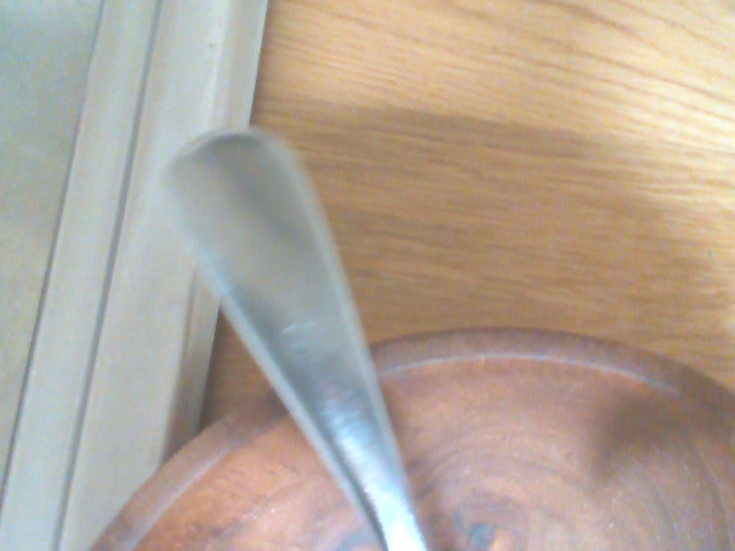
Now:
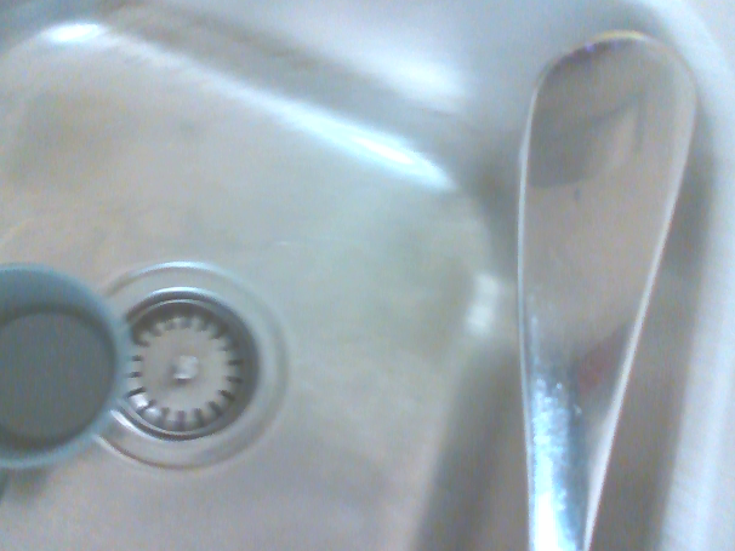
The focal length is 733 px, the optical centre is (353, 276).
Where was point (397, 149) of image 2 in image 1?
out of view
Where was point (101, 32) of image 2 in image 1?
out of view
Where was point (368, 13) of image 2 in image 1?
out of view
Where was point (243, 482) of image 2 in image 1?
out of view
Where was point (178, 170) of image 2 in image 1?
out of view
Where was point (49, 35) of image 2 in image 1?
out of view
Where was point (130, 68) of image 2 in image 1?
out of view
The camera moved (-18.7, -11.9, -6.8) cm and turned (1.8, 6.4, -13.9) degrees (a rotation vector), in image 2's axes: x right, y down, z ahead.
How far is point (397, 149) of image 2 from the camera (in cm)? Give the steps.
In image 1: out of view, so can't triangulate
Estimated depth ≈ 45.5 cm
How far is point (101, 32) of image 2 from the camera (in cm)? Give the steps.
In image 1: out of view, so can't triangulate
Estimated depth ≈ 43.7 cm
